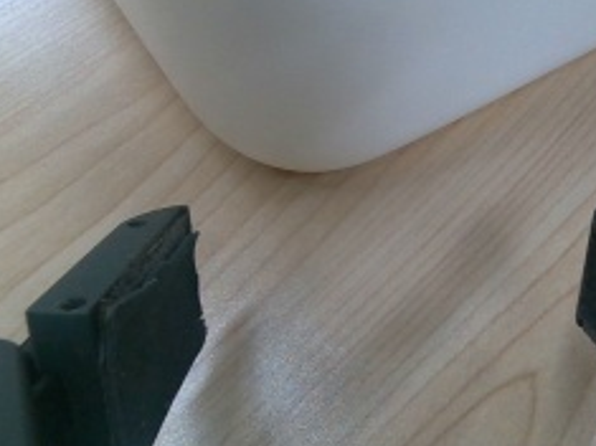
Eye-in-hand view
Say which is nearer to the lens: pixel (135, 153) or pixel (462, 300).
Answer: Pixel (462, 300).
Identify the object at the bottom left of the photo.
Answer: It is a black gripper finger with a flat pad.
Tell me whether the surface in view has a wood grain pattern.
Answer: Yes, the surface has a light wood grain pattern.
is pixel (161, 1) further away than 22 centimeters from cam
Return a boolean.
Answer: False
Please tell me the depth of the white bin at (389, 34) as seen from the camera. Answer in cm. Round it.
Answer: 10 centimeters.
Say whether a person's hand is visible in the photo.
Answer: No, no hand is visible.
